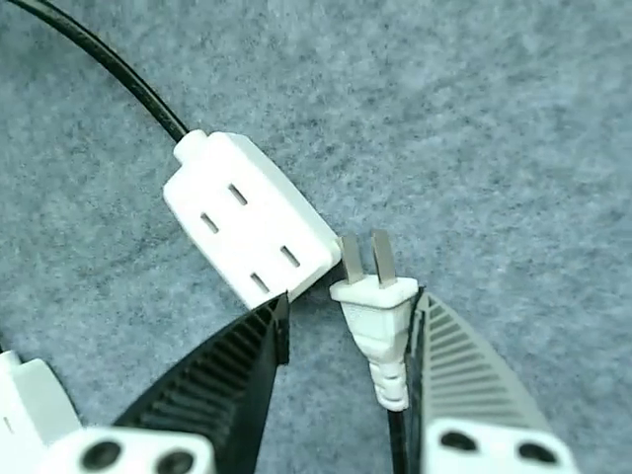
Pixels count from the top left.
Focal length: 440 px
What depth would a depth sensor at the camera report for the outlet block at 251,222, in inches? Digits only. 4.9
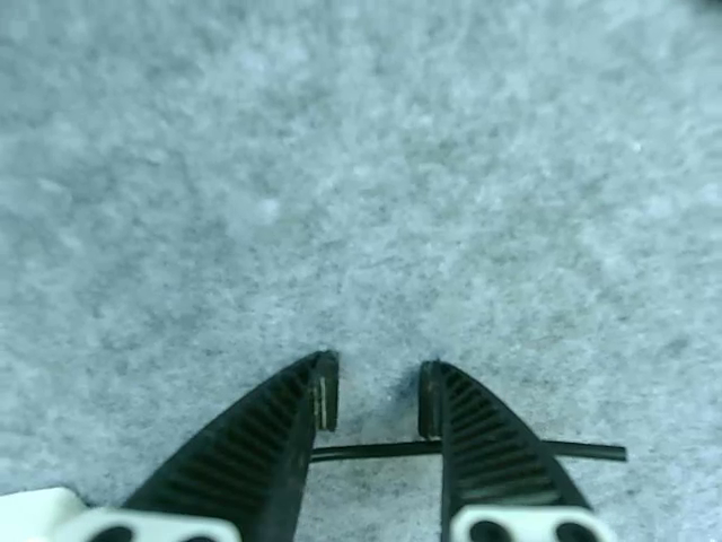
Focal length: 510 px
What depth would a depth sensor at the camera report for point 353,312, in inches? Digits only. 4.3
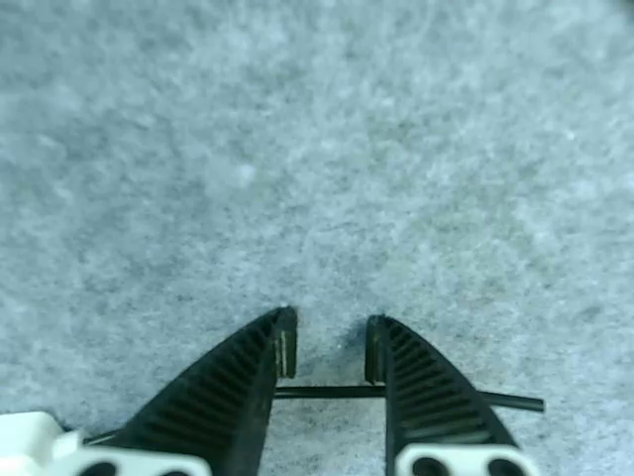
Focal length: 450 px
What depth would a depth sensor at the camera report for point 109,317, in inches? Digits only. 4.5
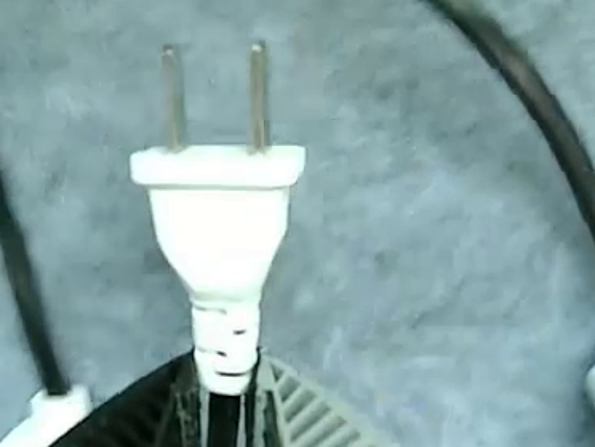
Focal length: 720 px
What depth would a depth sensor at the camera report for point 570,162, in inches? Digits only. 5.1
